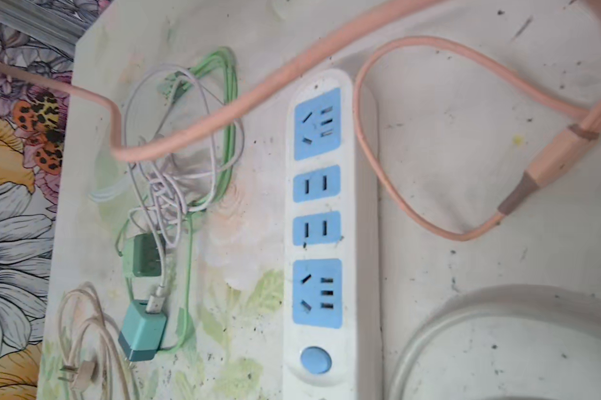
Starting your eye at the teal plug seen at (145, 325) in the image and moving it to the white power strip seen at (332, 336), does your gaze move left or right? right
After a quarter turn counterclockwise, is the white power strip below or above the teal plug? above
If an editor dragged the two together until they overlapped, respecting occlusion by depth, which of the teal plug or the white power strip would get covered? the teal plug
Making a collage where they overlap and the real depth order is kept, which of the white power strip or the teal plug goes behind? the teal plug
